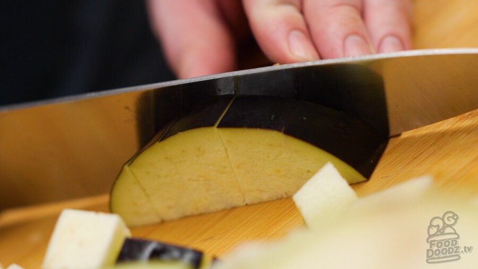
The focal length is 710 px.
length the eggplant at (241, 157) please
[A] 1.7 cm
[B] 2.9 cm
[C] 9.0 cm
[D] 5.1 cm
C
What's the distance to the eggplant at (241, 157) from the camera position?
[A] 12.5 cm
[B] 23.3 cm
B
